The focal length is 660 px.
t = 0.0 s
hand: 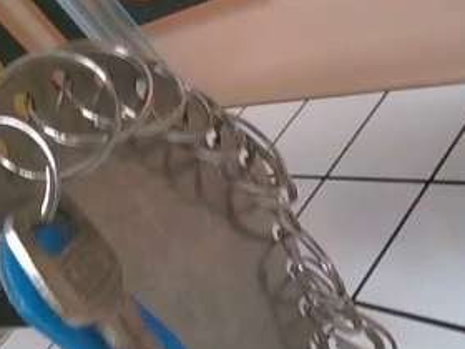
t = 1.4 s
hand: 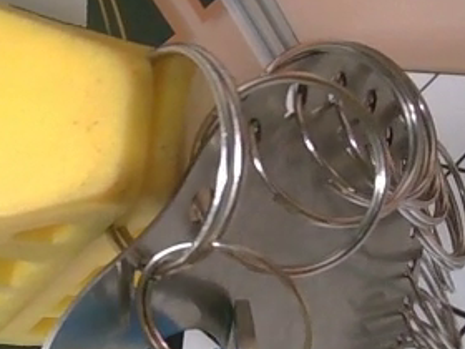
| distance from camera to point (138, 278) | 7.5 centimeters. |
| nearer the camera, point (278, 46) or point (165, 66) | Point (165, 66). |
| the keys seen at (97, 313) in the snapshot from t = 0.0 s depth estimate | 9.2 centimeters. |
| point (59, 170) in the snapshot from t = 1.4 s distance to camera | 6.7 centimeters. |
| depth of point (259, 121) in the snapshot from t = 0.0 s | 66.7 centimeters. |
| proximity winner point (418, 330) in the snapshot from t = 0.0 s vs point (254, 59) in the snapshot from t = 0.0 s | Point (418, 330) in the snapshot from t = 0.0 s. |
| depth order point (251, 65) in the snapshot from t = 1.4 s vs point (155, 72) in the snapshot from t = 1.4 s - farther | Point (251, 65) in the snapshot from t = 1.4 s. |
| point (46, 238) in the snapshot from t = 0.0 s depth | 9.5 centimeters. |
